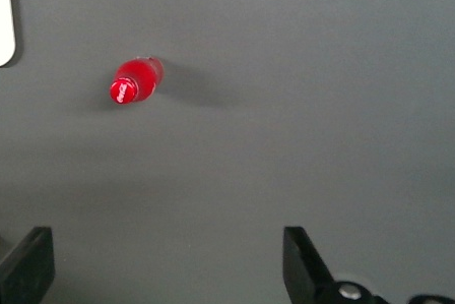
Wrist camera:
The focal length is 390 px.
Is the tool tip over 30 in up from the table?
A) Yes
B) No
B)
